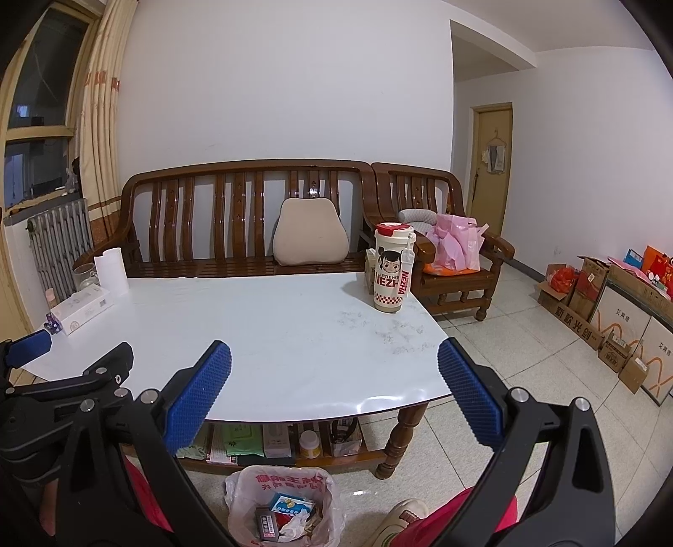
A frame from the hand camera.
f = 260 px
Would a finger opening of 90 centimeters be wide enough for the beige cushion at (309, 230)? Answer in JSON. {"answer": true}
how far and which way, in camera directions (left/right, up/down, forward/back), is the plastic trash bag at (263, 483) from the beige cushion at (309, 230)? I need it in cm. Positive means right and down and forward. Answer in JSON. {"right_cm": -4, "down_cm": 75, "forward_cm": -93}
